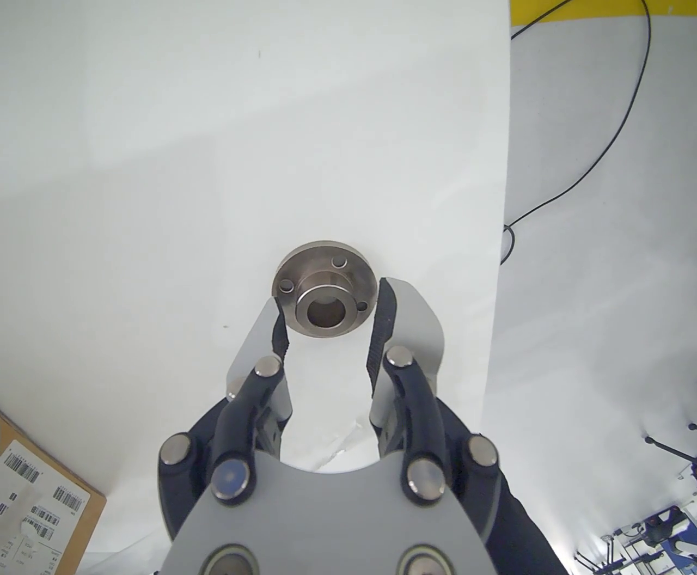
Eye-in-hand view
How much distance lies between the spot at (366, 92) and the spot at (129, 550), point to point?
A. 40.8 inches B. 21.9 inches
B.
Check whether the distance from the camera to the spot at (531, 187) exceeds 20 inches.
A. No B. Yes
B.
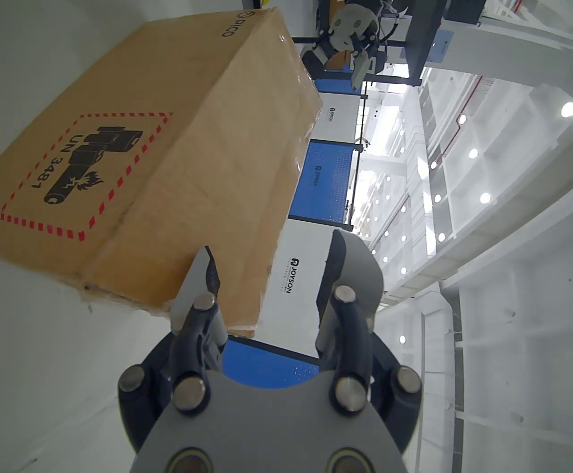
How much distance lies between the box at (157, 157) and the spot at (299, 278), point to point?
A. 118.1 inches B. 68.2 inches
B.
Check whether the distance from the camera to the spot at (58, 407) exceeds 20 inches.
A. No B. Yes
A.
